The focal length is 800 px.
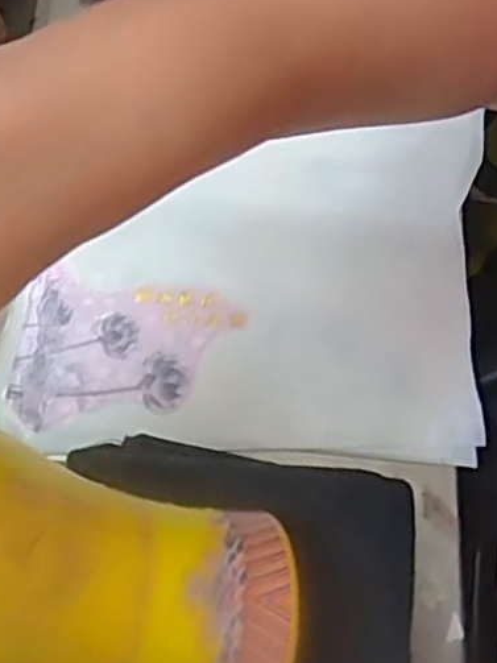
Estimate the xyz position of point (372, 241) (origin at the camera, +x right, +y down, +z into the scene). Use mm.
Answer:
(66, -49, 426)

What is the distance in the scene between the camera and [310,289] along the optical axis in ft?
1.381

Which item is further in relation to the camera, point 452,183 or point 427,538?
point 452,183

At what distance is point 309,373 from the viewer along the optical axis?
1.347 ft

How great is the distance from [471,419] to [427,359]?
0.112 feet

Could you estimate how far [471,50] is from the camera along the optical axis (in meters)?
0.274

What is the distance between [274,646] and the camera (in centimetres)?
26.1

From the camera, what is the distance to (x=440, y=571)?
0.381 m

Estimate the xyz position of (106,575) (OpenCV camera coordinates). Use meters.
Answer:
(-0.040, 0.066, 0.245)

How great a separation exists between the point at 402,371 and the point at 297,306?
0.061m

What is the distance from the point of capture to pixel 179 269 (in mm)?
414

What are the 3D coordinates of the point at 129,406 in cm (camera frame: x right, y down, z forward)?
(-5.6, 3.3, 39.7)

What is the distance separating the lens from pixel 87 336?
40.6 cm

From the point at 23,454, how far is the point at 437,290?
235 mm

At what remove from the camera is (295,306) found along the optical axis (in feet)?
1.371

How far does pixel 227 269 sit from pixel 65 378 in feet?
0.313

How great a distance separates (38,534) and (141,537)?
0.116ft

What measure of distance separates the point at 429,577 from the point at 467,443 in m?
0.061

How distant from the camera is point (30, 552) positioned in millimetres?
232
